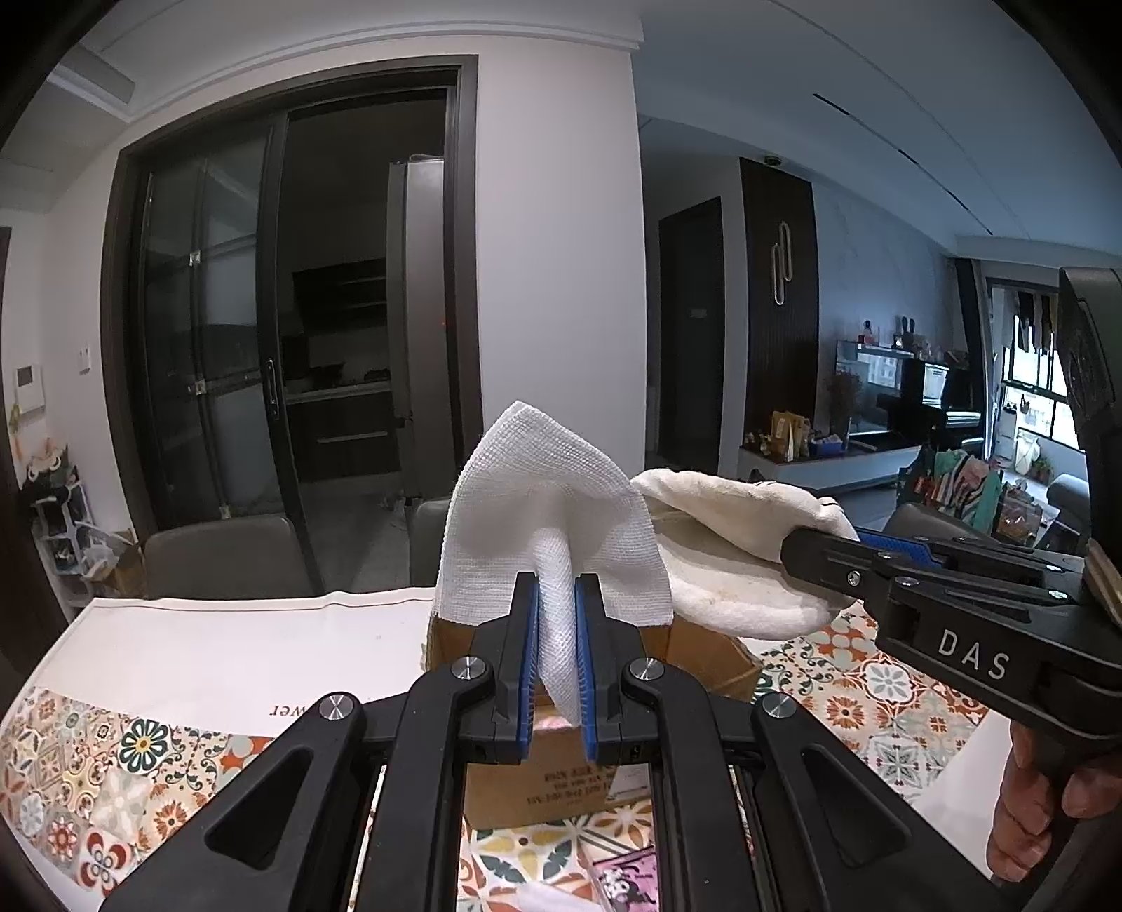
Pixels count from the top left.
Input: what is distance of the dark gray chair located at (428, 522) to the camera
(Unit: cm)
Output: 67.9 cm.
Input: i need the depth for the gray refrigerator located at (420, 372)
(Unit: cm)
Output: 147.2 cm.
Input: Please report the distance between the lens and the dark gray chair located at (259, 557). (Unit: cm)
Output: 59.8 cm.
